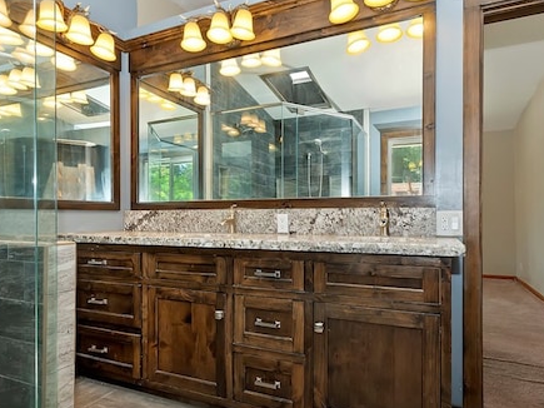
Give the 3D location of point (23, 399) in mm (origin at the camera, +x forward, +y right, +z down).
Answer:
(1391, -993, 785)

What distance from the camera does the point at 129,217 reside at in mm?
2727

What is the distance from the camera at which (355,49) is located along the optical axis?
209 centimetres

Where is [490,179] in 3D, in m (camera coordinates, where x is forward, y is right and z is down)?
(6.15, 3.91, -0.43)

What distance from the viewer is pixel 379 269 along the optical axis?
135cm

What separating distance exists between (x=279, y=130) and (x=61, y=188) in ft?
4.91

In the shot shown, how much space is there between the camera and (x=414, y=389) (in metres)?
1.28

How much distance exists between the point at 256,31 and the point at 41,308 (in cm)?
198

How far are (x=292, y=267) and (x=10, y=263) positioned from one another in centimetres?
126

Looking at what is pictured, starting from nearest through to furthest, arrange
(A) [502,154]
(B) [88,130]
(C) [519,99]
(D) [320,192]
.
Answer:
(D) [320,192] < (B) [88,130] < (C) [519,99] < (A) [502,154]

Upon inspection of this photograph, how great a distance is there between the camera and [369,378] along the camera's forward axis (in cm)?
135

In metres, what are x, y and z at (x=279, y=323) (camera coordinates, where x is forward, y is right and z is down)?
(1.53, 0.04, 0.53)

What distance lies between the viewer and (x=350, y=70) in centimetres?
212

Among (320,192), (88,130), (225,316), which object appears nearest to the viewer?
(225,316)

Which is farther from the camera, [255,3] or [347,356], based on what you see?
[255,3]

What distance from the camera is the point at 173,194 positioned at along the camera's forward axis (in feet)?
8.57

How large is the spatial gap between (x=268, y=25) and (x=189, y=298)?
1754mm

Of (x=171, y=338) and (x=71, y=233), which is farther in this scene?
(x=71, y=233)

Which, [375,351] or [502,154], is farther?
[502,154]

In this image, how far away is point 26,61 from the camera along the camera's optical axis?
5.81ft

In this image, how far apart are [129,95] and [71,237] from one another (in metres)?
1.25

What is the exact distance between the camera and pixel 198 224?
2.48 m

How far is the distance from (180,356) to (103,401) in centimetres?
55
